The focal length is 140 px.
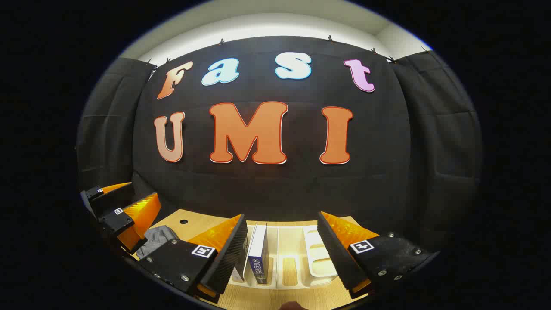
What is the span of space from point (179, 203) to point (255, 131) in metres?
0.720

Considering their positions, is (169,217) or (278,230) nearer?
(278,230)

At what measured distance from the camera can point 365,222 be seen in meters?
0.687

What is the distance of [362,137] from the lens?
0.596 meters

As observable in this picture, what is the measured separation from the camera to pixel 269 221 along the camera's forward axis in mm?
711

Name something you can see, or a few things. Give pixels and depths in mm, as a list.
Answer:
- white bookshelf (316, 258): 253 mm
- book (258, 254): 213 mm

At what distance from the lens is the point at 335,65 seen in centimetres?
53.5

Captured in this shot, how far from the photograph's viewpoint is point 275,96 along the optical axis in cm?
56.6

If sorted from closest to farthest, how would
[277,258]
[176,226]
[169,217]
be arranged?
[277,258], [176,226], [169,217]

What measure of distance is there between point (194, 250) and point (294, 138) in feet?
1.899

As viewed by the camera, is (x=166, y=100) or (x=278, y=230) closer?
(x=278, y=230)

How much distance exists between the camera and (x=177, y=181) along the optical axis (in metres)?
0.665

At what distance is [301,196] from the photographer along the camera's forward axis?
666 mm

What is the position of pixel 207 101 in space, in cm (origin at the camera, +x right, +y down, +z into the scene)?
(-34.7, -32.3, 57.9)

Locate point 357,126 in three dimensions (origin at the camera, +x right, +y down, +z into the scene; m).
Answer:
(0.397, -0.180, 0.586)

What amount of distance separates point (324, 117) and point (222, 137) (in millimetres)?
481

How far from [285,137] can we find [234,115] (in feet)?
0.839

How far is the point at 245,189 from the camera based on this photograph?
0.666 metres
